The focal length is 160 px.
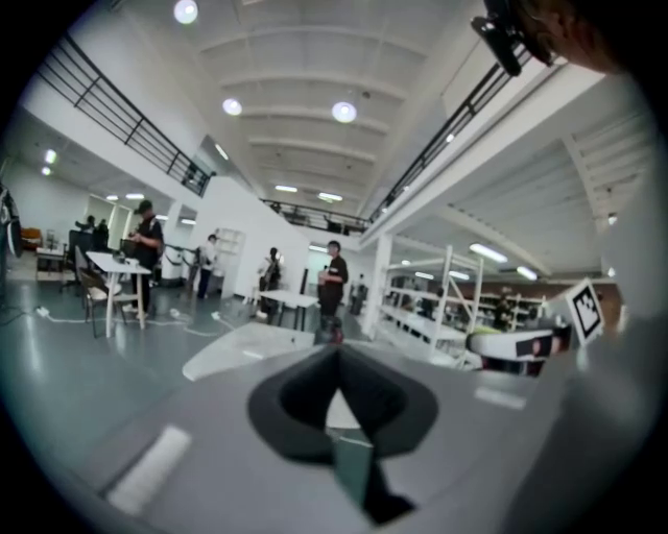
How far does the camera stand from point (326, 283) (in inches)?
91.88

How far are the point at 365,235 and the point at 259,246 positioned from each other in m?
3.236

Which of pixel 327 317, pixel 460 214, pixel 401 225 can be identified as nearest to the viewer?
pixel 327 317

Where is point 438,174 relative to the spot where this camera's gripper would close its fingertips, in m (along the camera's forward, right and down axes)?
(1.486, 1.291, -1.215)

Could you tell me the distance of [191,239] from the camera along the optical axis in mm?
3805

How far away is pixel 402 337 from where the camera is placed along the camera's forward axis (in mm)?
2450

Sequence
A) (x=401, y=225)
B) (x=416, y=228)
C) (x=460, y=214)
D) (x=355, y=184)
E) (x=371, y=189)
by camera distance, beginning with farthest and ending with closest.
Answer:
(x=355, y=184), (x=371, y=189), (x=416, y=228), (x=401, y=225), (x=460, y=214)

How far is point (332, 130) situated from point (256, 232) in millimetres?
4602

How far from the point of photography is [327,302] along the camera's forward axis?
7.595 feet

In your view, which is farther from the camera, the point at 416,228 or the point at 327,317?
the point at 416,228

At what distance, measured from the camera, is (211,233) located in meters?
3.916

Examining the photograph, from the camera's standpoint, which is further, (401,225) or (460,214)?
(401,225)

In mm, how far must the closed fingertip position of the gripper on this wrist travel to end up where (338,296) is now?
2273

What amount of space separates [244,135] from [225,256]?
5.320 metres

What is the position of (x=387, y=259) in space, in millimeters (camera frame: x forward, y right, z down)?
(3518, 1208, -180)

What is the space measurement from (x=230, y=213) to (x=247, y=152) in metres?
3.894

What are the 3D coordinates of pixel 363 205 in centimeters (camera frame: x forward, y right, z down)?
(755.6, 142.8, -308.3)

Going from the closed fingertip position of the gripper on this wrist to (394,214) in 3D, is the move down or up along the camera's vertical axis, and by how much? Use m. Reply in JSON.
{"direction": "up", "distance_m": 1.127}

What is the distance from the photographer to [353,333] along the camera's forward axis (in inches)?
135.08

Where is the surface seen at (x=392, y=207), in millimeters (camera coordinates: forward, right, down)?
(2909, 1143, -1195)

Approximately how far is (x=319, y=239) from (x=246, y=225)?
2.535 m

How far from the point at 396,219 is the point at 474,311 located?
6.886 feet

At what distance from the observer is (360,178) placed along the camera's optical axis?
7.059 meters

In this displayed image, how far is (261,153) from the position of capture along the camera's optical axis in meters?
5.945

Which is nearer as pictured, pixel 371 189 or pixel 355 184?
pixel 371 189

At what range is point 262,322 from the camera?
2750 mm

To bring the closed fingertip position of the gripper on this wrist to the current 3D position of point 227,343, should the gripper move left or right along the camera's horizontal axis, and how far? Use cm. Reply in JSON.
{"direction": "left", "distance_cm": 50.3}
